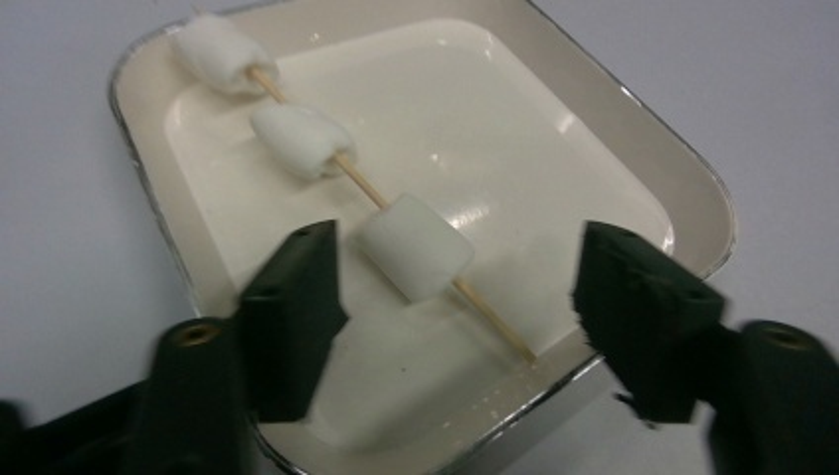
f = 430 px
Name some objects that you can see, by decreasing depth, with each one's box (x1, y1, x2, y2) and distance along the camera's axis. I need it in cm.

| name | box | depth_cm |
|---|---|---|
| white metal tray | [113, 0, 734, 473] | 16.0 |
| wooden skewer | [245, 65, 536, 364] | 13.4 |
| white marshmallow | [170, 14, 279, 95] | 13.2 |
| white marshmallow | [251, 103, 356, 180] | 12.2 |
| white marshmallow | [356, 194, 475, 303] | 11.3 |

